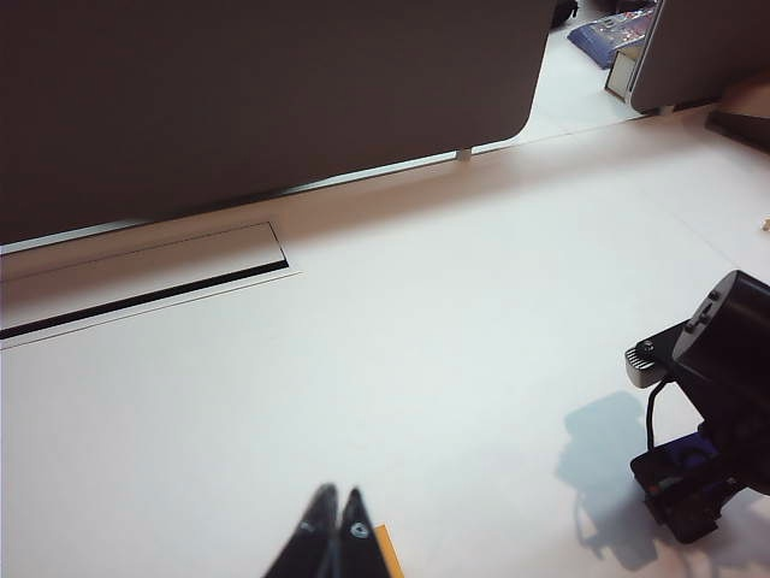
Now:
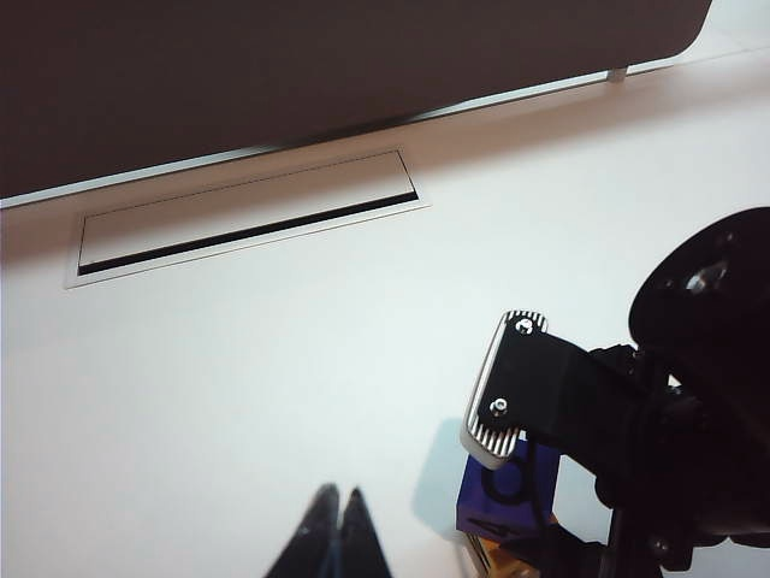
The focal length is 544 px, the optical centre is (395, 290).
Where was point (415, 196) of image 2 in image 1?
[286, 265]
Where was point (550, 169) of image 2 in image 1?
[409, 236]
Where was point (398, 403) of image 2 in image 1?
[269, 465]
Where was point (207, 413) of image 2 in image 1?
[67, 495]
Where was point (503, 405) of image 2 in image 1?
moved
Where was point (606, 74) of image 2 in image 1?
[455, 153]
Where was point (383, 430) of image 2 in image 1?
[253, 493]
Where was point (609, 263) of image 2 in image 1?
[461, 318]
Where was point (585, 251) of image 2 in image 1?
[440, 308]
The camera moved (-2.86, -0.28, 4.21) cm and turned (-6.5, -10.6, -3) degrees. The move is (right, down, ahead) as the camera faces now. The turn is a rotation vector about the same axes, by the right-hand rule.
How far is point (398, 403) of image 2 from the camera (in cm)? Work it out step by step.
Match in image 1: (269, 465)
Lens distortion: small
With the camera's turn undone = (269, 465) rotated by (6.5, 10.6, 3) degrees = (367, 392)
Disparity in x = 367 - 398 = -31 px
Pixels from centre = 367 - 395 = -28 px
Depth = (focal length * move right - pixels from centre * move ahead) / disparity = (544 * (-2.86) - (-28) * 4.21) / (-31) = (-1555.84 - (-117.88)) / (-31) = -1437.96 / (-31) = 46.4 cm
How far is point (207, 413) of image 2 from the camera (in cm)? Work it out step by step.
Match in image 1: (67, 495)
Lens distortion: small
With the camera's turn undone = (67, 495) rotated by (6.5, 10.6, 3) degrees = (192, 400)
Disparity in x = 192 - 207 = -15 px
Pixels from centre = 192 - 395 = -203 px
Depth = (focal length * move right - pixels from centre * move ahead) / disparity = (544 * (-2.86) - (-203) * 4.21) / (-15) = (-1555.84 - (-854.63)) / (-15) = -701.21 / (-15) = 46.7 cm
